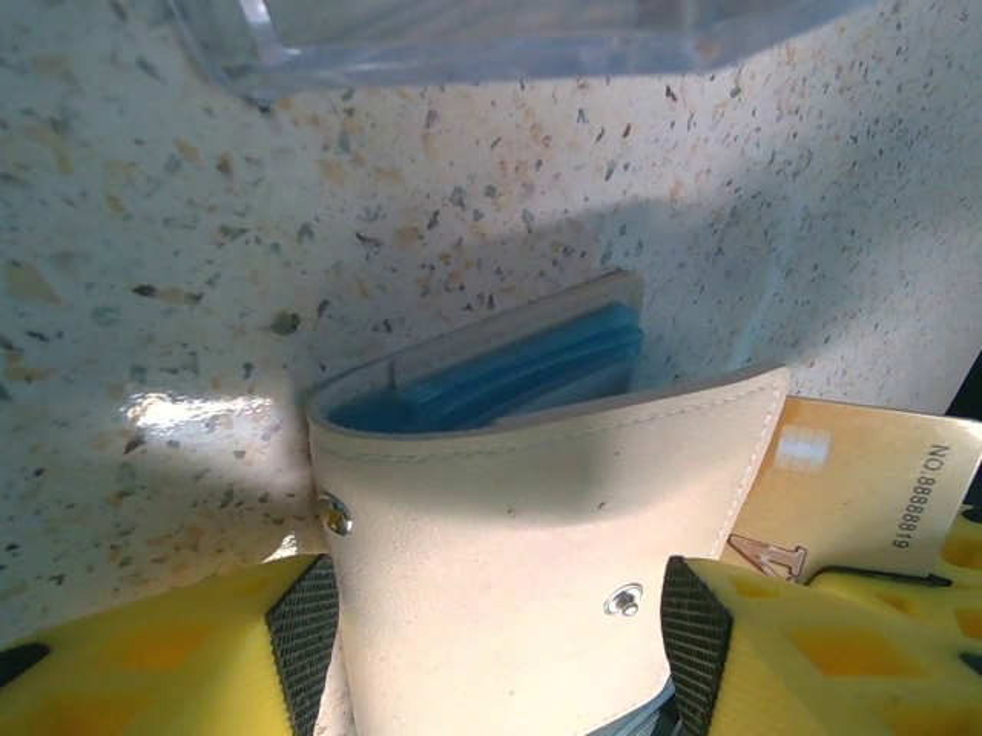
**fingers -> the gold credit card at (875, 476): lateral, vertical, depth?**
right by 2.7 inches; up by 0.2 inches; forward by 0.9 inches

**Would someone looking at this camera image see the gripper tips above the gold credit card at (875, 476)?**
no

